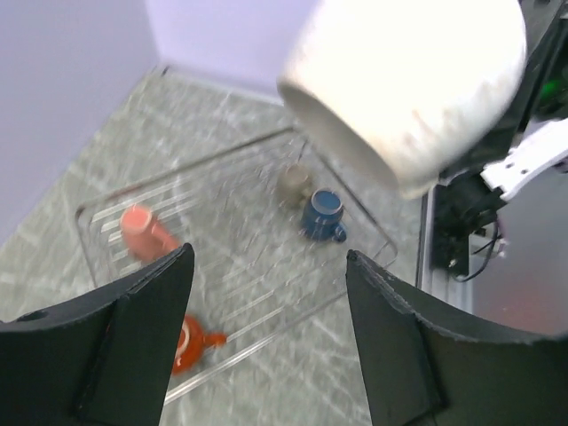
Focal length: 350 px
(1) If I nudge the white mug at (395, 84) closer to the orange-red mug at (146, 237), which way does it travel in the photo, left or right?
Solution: left
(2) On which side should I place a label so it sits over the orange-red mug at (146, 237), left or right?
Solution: left
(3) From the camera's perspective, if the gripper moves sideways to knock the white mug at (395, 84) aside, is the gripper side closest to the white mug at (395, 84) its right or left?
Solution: right
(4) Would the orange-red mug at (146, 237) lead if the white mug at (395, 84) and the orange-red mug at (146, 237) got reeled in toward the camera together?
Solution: no
